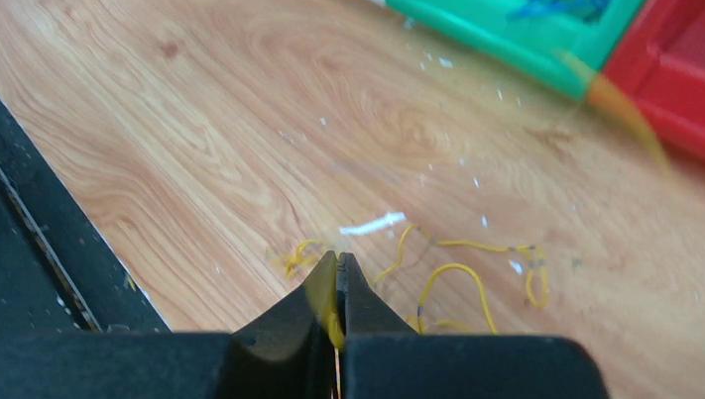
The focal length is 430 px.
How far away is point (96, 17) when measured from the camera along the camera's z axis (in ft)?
1.153

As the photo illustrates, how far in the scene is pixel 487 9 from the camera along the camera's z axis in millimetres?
205

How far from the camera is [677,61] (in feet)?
0.541

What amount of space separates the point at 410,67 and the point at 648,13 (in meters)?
0.121

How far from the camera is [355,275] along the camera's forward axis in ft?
0.393

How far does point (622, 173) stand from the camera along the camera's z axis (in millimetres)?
198

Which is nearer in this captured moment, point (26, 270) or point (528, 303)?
point (528, 303)

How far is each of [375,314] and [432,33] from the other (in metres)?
0.217

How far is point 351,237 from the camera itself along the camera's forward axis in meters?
0.217

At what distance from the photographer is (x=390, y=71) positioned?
0.256 meters

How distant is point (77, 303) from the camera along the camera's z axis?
249mm

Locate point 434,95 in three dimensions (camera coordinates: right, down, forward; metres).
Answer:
(0.047, -0.059, 0.241)

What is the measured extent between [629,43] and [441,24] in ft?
0.290

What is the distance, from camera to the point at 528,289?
0.187 metres

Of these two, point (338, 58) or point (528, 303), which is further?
point (338, 58)

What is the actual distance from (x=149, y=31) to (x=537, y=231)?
0.309 m

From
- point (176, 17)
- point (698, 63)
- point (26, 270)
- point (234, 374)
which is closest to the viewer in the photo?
point (234, 374)

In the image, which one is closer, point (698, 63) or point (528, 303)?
point (528, 303)

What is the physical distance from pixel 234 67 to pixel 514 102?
0.592ft

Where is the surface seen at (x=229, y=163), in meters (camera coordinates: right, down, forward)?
(-0.073, -0.021, 0.255)

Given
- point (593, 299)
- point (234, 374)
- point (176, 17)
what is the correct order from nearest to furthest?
point (234, 374)
point (593, 299)
point (176, 17)

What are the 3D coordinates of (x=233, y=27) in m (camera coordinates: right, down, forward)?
(-0.085, -0.123, 0.306)

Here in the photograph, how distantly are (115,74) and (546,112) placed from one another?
29.5 cm
